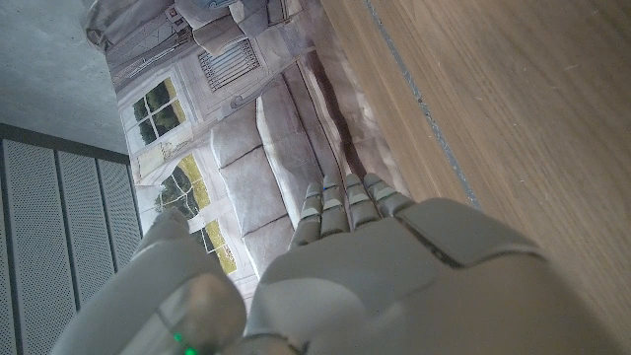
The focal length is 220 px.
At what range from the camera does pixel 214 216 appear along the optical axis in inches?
24.89

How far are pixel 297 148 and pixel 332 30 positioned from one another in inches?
14.55

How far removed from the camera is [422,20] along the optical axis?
0.26 metres

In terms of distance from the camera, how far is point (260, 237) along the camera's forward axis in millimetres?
576

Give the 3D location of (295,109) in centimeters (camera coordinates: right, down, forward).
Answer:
(-4.3, -18.7, 60.7)

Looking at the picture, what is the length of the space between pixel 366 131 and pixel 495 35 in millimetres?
430

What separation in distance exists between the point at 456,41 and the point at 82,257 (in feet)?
5.73

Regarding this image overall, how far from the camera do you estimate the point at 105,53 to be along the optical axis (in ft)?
2.89

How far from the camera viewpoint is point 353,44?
548 millimetres

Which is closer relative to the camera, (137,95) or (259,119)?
(259,119)

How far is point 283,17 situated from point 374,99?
0.45m

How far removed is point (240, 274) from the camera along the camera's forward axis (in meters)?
0.61

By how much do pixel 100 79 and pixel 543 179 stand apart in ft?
5.02

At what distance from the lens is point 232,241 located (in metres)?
0.61

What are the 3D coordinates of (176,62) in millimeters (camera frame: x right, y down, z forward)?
(-481, -399, 789)

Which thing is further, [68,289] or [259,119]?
[68,289]

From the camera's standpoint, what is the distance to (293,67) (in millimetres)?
640

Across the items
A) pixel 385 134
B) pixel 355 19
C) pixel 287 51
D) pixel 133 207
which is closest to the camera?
pixel 355 19

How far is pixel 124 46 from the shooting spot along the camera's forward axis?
866 mm

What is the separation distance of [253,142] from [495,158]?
515 mm

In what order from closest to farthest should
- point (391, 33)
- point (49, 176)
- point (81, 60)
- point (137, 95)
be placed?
1. point (391, 33)
2. point (137, 95)
3. point (81, 60)
4. point (49, 176)

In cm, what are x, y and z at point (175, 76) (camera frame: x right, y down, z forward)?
(-47.8, -34.9, 77.9)

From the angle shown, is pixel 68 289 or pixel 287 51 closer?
pixel 287 51
